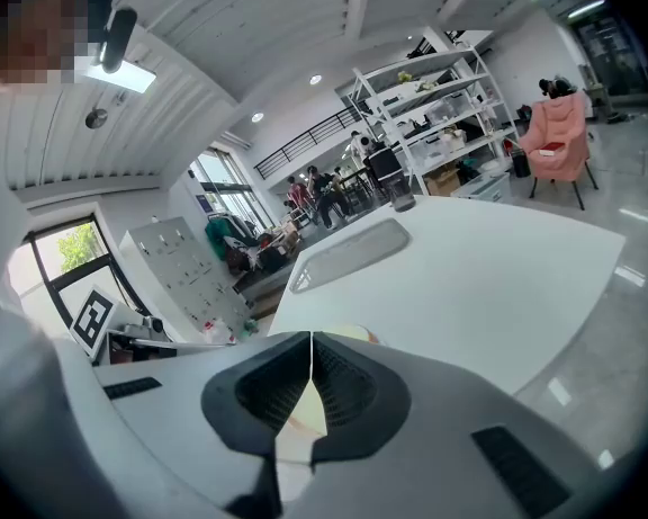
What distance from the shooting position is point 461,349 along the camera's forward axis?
137 mm

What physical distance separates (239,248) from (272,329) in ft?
9.582

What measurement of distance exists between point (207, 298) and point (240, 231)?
5.459 ft

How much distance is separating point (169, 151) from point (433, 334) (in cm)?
335.5

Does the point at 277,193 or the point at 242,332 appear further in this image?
the point at 277,193

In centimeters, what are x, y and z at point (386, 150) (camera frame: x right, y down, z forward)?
(20.7, -35.2, 48.1)

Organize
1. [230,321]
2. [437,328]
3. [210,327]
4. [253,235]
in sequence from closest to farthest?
[437,328], [210,327], [230,321], [253,235]

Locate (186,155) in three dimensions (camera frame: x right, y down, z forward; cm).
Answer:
(-213.5, -160.6, 192.4)

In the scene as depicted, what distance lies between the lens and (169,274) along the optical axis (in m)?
1.483

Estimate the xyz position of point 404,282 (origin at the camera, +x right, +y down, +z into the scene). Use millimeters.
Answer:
(137, 39, 278)

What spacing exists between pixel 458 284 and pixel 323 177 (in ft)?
11.042

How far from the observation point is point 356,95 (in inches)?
63.55

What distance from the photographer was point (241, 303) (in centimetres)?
236.9

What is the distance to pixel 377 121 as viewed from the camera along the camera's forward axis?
5.356 ft

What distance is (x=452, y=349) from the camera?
144mm

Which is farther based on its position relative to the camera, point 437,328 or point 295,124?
point 295,124

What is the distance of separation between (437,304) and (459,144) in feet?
7.824

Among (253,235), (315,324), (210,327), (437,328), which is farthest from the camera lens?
(253,235)

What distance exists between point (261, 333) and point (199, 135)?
9.488ft

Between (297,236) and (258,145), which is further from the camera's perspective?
(258,145)

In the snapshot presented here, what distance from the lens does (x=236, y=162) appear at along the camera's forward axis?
5.088m

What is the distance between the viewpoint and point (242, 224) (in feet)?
11.171

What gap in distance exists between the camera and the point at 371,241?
48.3 centimetres
